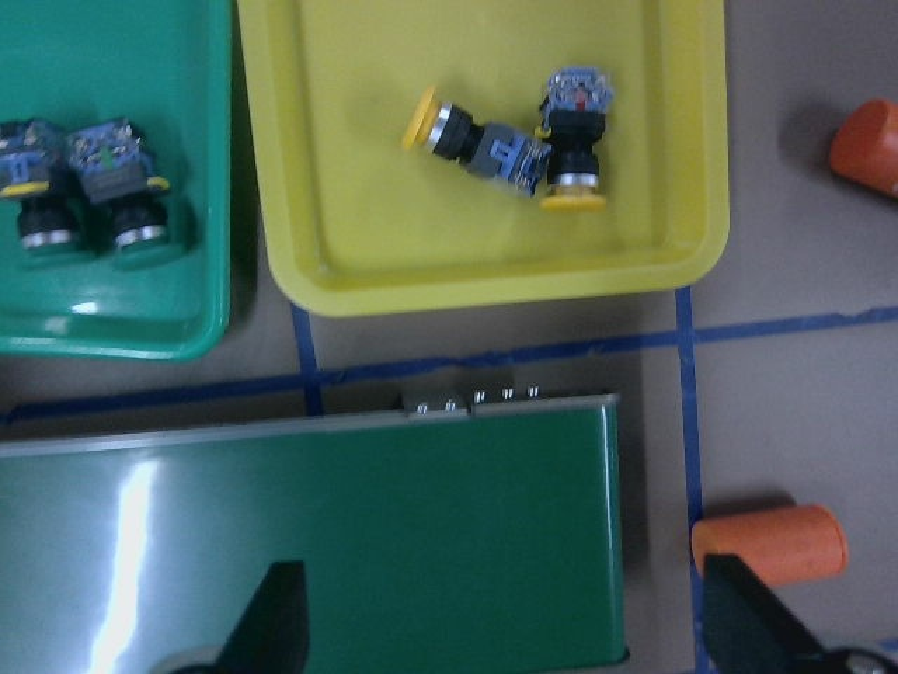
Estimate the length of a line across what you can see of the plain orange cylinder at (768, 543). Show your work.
Actual size ~ 4.7 cm
Edge pixels: (764, 511), (775, 586)
Size in pixels = sqrt((775 - 764)**2 + (586 - 511)**2) = 76 px
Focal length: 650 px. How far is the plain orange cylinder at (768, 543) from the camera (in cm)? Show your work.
Depth = focal length * actual size / size in pixels = 650 * 4.7 / 76 = 40.2 cm
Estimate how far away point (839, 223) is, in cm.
43.1
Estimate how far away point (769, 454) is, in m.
0.459
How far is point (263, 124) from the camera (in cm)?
35.9
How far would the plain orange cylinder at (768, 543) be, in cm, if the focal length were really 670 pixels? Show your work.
Depth = focal length * actual size / size in pixels = 670 * 4.7 / 76 = 41.4 cm
